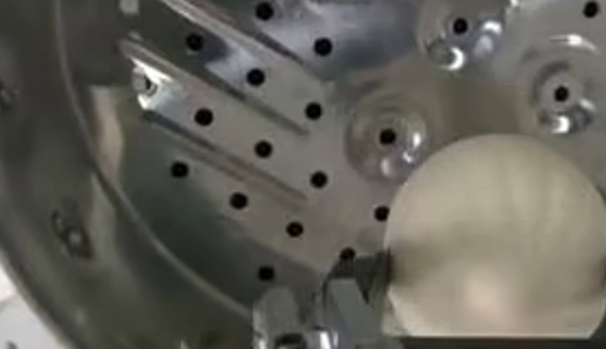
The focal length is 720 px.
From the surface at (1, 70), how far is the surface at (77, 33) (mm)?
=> 44 mm.
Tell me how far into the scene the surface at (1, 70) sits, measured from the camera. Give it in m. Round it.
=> 0.22 m.
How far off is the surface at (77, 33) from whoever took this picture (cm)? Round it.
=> 26 cm.
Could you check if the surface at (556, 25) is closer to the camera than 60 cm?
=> Yes.
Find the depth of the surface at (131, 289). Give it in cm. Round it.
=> 26 cm.
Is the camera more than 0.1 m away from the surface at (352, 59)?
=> Yes.
